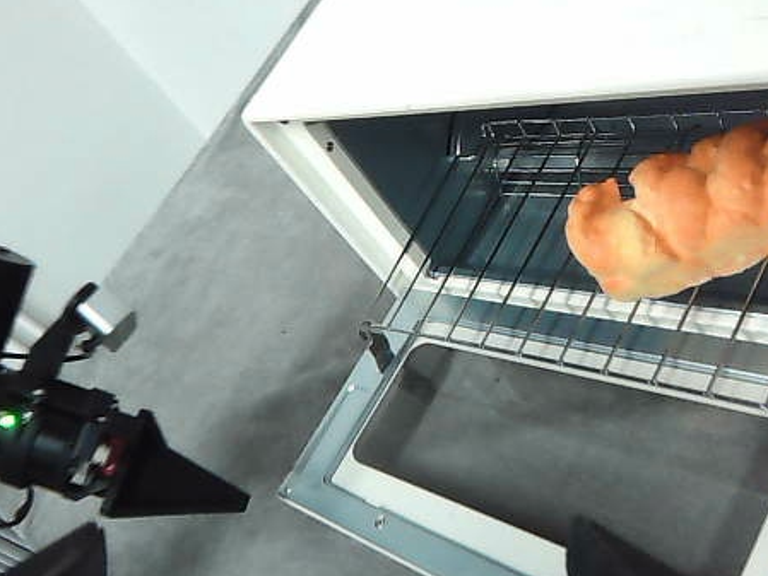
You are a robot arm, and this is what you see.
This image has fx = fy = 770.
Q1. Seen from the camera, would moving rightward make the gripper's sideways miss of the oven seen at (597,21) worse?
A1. No.

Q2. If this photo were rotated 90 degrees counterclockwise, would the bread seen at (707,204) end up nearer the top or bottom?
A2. Top.

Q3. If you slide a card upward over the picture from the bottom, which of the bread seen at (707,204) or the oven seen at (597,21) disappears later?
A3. The oven.

